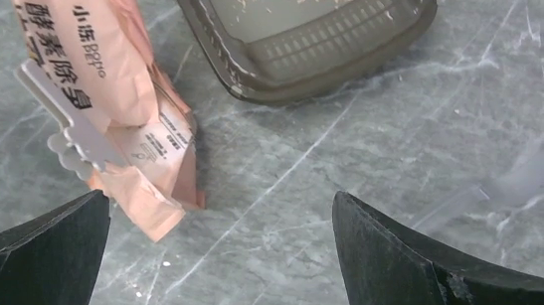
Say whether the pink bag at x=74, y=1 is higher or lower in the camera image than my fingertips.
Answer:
Higher.
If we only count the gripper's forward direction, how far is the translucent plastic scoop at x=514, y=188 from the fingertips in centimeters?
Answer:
17.3 centimetres.
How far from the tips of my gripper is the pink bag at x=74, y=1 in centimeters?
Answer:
29.3 centimetres.
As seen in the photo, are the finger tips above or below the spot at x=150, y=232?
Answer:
Above.
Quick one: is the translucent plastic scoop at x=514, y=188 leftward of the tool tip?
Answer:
No.
